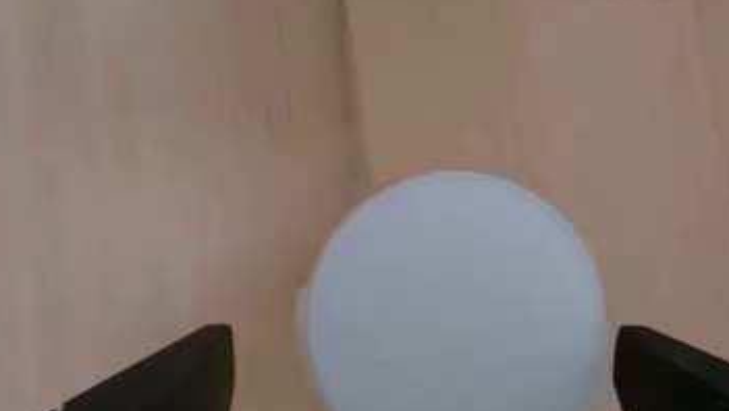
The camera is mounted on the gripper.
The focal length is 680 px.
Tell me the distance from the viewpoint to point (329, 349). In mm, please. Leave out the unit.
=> 96
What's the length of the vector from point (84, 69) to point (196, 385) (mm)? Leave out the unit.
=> 104
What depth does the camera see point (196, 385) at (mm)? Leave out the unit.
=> 87
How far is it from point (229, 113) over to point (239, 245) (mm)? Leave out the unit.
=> 32
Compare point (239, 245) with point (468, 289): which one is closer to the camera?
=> point (468, 289)
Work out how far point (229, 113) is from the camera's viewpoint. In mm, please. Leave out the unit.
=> 164
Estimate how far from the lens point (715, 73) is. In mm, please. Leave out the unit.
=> 177
